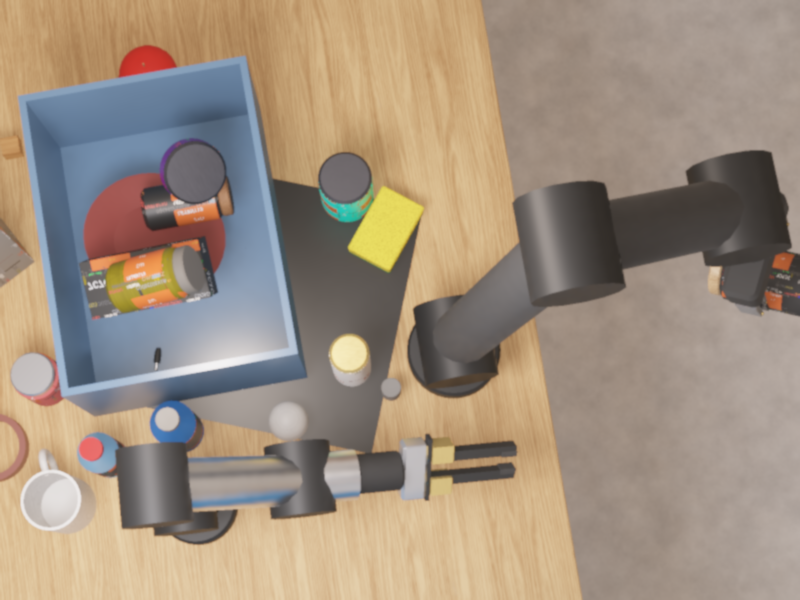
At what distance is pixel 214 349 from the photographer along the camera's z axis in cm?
224.7

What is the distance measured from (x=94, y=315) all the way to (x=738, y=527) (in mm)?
1367

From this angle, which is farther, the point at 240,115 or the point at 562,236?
the point at 240,115

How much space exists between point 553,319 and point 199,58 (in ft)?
3.21

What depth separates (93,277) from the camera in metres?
2.12

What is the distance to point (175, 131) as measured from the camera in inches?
90.78

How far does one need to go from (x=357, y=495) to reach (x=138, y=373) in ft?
1.37

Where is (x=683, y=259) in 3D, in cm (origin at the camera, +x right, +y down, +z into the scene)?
(53.6, -7.7, 304.0)

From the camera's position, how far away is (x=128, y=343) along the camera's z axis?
2.25m

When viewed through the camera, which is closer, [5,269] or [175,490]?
[175,490]

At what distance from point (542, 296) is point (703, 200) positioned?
0.23m

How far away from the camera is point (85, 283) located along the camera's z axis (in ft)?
6.98

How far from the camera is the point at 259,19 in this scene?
2.34 meters

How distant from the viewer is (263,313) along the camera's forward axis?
2.26 m

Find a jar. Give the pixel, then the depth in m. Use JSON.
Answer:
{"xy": [37, 378], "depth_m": 2.140}

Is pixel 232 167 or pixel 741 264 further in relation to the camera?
pixel 232 167

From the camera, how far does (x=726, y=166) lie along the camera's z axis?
1759 millimetres

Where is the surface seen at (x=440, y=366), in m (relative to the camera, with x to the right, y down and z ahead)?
(0.053, 0.087, 2.106)
